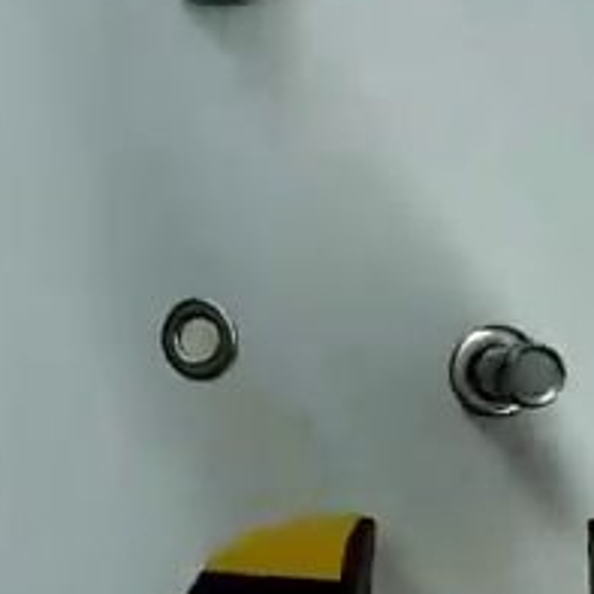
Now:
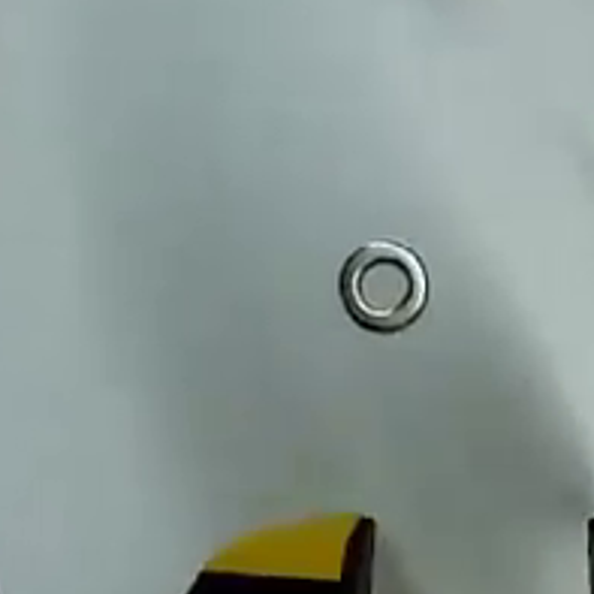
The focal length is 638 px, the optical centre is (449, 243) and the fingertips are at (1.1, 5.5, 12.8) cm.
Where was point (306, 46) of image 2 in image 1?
[137, 114]
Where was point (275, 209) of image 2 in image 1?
[113, 270]
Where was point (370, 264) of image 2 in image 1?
[186, 319]
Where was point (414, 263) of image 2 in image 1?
[223, 317]
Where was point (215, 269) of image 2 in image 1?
[68, 324]
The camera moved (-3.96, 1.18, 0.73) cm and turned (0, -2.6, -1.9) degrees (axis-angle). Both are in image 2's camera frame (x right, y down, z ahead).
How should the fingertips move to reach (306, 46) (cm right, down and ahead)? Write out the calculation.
In image 1: (137, 114)
Lens distortion: too large to triangulate
Depth: about 15.3 cm
Right of the camera: about -3.6 cm
Down from the camera: about -5.0 cm
From the fingertips = (right, down, depth) - fingertips = (-3.6, -5.0, 15.3) - (1.1, 5.5, 12.8) = (-4.7, -10.5, 2.5) cm
Between the fingers? no
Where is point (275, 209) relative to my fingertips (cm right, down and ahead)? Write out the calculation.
In image 1: (113, 270)
Lens distortion: too large to triangulate
Depth: about 14.5 cm
Right of the camera = (x - centre x) * depth / focal length = (275 - 449) * 14.5 / 638 = -4.0 cm
Down from the camera = (y - centre y) * depth / focal length = (209 - 243) * 14.5 / 638 = -0.8 cm
From the fingertips = (right, down, depth) - fingertips = (-4.0, -0.8, 14.5) - (1.1, 5.5, 12.8) = (-5.1, -6.3, 1.7) cm
Between the fingers? no
